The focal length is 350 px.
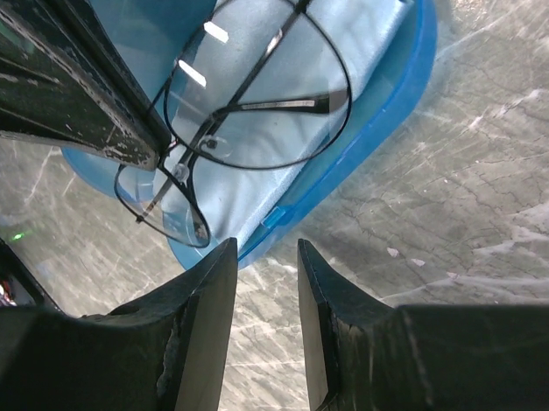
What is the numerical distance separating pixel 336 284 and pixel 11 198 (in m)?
0.396

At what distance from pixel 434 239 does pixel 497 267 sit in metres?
0.023

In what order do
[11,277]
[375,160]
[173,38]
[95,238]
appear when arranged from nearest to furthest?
[375,160]
[173,38]
[95,238]
[11,277]

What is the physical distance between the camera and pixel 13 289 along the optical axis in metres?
0.433

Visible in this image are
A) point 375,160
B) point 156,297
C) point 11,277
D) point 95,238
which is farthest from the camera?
point 11,277

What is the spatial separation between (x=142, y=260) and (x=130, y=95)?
6.79 inches

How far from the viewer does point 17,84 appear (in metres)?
0.107

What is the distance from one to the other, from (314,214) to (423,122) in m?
0.061

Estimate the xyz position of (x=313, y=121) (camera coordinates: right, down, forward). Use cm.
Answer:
(1.2, -2.7, 10.8)

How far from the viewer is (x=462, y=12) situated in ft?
0.336

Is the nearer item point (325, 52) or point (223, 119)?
point (325, 52)

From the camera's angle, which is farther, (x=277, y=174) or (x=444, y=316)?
(x=277, y=174)

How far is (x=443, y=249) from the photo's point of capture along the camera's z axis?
0.434ft

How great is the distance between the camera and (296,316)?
19.1 cm

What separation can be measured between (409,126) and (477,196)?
0.112 feet

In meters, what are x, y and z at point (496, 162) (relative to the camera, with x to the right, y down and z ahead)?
(0.073, -0.014, 0.112)

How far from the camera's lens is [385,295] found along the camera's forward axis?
15.4cm

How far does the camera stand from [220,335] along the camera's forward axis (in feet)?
0.362

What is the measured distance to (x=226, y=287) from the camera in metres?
0.121

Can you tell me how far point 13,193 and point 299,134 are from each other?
36.5cm

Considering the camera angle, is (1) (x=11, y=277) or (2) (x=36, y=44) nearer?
(2) (x=36, y=44)

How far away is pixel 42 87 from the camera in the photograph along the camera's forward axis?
0.350 ft

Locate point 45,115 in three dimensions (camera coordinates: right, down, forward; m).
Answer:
(-0.076, -0.030, 0.115)
